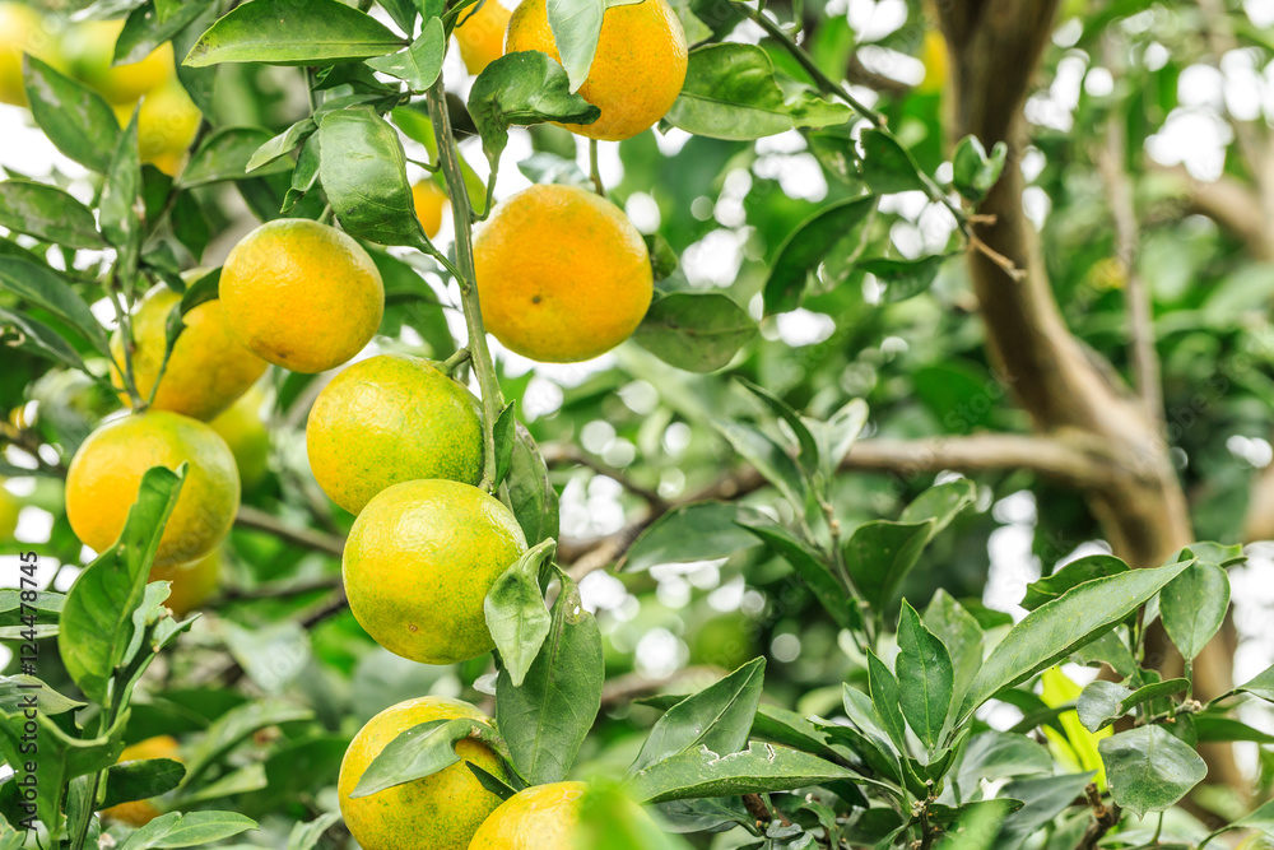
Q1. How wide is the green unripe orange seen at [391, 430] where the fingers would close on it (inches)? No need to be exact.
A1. 3 inches

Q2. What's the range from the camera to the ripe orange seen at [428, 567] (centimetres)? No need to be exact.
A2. 46 centimetres, roughly.

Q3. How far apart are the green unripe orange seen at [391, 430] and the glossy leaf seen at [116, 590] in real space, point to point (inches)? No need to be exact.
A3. Best guess: 4 inches.

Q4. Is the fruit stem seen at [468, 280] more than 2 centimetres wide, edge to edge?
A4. No.

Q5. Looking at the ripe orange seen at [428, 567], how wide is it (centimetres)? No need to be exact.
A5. Somewhere near 6 centimetres.

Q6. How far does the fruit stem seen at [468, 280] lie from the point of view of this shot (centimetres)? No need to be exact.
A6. About 51 centimetres from the camera.

